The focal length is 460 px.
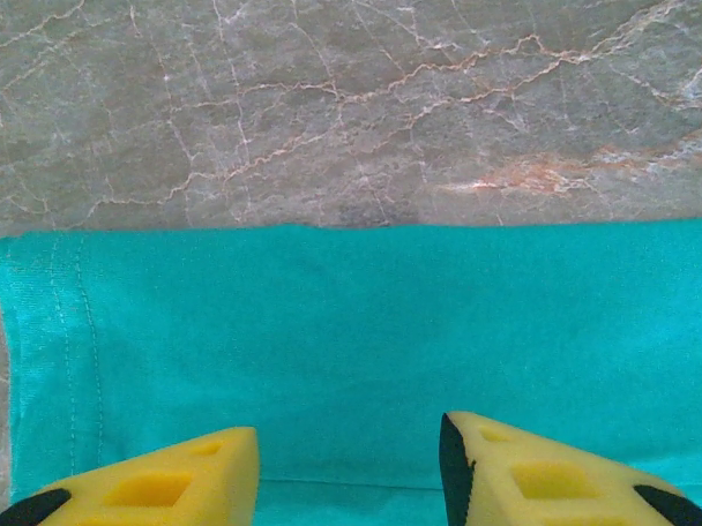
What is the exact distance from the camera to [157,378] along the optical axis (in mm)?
117

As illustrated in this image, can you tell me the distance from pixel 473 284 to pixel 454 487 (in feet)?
0.15

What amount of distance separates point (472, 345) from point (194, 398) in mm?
73

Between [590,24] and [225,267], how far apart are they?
0.11 meters

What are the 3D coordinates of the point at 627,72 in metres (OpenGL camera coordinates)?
(0.073, 0.051, -0.121)

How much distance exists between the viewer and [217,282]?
11.2 cm

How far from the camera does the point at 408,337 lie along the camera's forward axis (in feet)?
0.37

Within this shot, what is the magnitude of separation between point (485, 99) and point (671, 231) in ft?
0.19

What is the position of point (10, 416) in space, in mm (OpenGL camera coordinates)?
(-92, -42, -120)

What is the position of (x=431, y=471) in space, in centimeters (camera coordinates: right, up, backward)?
(2.1, -5.4, -11.7)

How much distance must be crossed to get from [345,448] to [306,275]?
0.05 meters

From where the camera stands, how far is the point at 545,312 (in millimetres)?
110

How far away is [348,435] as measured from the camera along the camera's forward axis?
4.60 inches

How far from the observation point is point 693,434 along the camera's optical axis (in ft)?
0.39

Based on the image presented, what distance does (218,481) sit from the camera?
0.07m

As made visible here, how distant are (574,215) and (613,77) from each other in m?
0.04

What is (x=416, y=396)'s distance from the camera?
0.377ft

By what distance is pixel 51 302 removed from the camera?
4.37 inches
